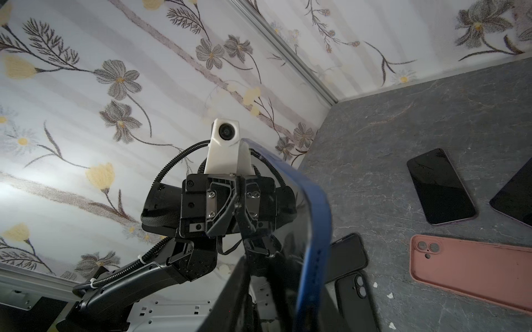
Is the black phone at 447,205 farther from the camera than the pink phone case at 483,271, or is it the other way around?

black phone

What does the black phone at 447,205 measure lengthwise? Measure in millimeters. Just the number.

140

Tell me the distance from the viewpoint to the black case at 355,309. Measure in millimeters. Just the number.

372

